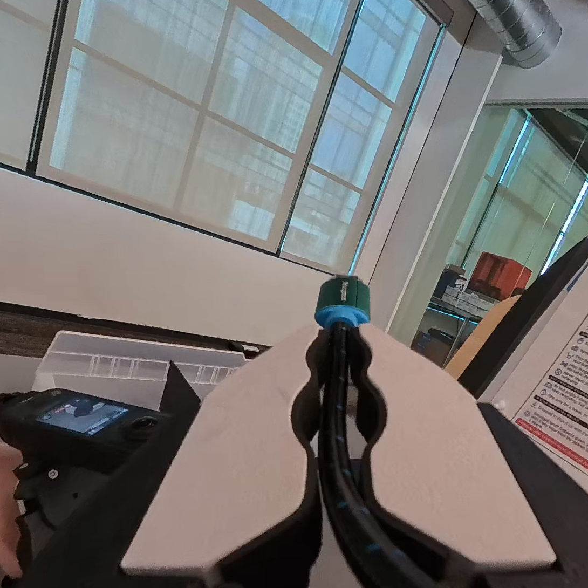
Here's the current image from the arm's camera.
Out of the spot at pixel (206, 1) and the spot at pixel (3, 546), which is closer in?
The spot at pixel (3, 546).
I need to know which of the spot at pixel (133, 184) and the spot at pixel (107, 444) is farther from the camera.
The spot at pixel (133, 184).
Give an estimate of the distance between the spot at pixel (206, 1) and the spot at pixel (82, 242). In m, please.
1.53 m.
